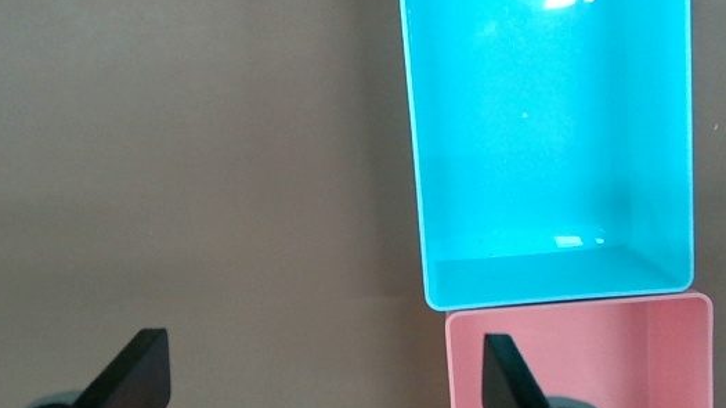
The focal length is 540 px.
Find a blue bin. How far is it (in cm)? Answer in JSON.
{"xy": [548, 40], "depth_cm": 54.0}
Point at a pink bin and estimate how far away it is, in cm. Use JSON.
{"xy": [631, 356], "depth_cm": 58.2}
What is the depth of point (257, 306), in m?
0.59
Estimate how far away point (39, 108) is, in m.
0.57
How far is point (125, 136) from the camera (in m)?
0.57
